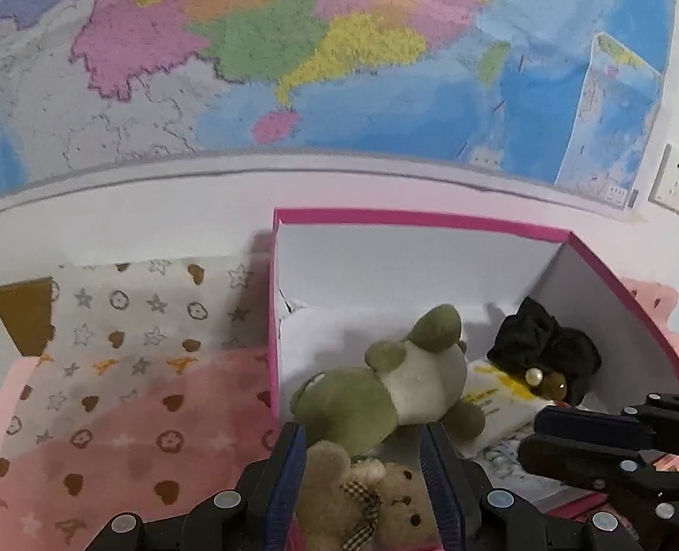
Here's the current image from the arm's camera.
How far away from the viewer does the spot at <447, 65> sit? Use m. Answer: Roughly 0.252 m from the viewpoint.
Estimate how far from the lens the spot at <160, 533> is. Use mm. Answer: It's 60 mm away.
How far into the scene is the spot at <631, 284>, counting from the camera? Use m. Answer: Around 0.389 m.
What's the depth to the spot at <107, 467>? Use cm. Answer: The spot at <107, 467> sits about 19.1 cm away.
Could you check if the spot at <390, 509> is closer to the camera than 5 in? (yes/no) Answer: No.
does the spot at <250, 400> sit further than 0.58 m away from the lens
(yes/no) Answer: No.
